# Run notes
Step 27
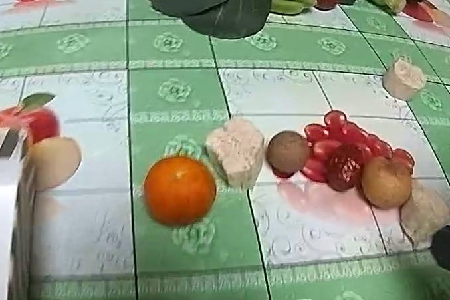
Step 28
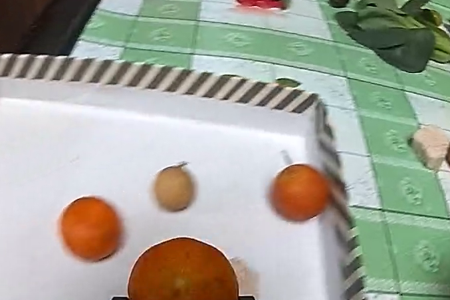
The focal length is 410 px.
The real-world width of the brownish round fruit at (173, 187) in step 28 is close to 2.3 cm.
